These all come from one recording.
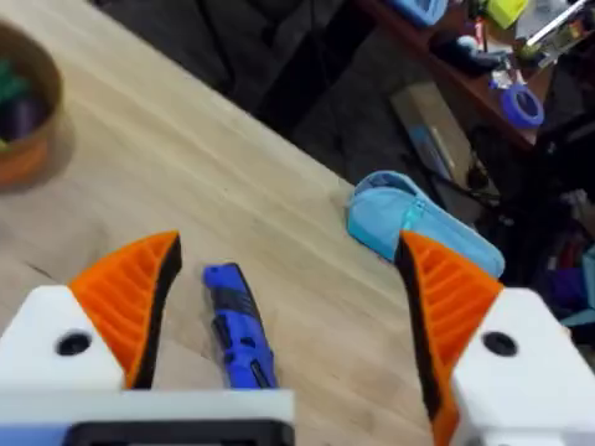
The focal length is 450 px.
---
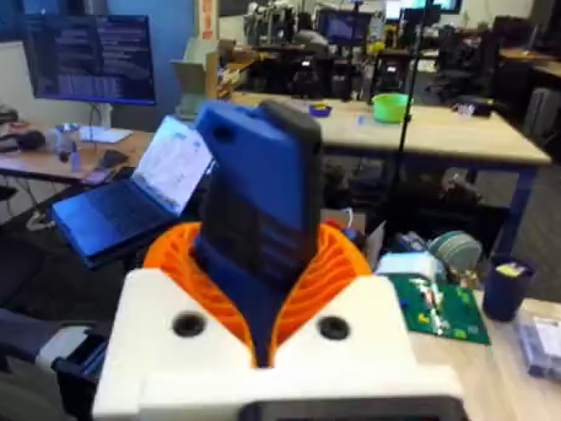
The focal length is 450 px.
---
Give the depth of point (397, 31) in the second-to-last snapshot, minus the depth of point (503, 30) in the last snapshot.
-518.5 centimetres
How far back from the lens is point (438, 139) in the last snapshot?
255.6 centimetres
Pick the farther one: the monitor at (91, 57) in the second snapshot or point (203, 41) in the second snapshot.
Point (203, 41) in the second snapshot
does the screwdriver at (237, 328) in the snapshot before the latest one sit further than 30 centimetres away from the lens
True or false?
True
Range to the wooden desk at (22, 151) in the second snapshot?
181.7 centimetres
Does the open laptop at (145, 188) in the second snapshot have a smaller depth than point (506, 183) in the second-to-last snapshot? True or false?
True
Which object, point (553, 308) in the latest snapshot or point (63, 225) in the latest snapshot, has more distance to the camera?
Point (63, 225) in the latest snapshot
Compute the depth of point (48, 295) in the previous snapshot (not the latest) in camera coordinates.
12.9 centimetres
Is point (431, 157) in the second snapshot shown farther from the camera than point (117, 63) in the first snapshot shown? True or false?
True
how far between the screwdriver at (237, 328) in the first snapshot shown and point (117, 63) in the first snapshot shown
37.0 centimetres
